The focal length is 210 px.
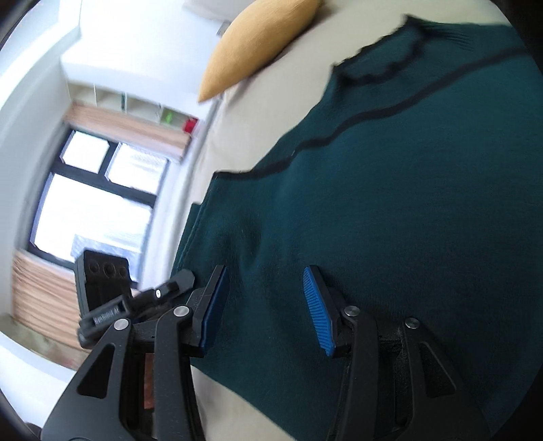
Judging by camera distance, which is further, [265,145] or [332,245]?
[265,145]

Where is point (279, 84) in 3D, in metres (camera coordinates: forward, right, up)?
(0.230, 0.019, 0.178)

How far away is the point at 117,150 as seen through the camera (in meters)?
2.12

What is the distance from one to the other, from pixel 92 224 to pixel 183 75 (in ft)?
6.92

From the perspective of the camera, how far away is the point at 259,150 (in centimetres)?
22.3

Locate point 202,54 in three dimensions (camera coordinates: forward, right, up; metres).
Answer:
(1.345, -0.551, 1.476)

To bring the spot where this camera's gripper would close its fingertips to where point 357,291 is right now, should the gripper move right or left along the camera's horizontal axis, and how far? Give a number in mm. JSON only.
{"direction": "right", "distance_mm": 42}

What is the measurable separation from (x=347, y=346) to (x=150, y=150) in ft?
9.20

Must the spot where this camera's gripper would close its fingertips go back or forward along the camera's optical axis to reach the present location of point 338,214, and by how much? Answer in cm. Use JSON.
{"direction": "back", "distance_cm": 2.6}

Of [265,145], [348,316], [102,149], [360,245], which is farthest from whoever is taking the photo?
[102,149]

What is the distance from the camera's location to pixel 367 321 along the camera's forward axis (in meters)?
0.06

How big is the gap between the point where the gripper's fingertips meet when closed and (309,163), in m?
0.08

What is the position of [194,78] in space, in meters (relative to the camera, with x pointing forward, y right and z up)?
(1.578, -0.672, 1.365)

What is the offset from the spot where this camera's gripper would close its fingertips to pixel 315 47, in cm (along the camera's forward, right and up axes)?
(4.9, 5.9, 24.3)

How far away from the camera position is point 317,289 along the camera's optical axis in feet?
0.28

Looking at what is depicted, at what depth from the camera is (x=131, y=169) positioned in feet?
7.48

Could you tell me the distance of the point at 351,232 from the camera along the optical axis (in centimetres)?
9.4

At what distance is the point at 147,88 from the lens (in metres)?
1.56

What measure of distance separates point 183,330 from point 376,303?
3.18 inches

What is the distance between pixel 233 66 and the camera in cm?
33.4

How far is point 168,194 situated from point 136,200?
1.516ft

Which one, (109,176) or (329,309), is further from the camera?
(109,176)

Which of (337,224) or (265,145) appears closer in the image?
(337,224)

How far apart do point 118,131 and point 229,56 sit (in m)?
2.46

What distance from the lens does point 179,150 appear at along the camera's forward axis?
2394mm

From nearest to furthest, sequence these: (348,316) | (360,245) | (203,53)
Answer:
(348,316) < (360,245) < (203,53)

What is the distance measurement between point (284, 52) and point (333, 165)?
0.30m
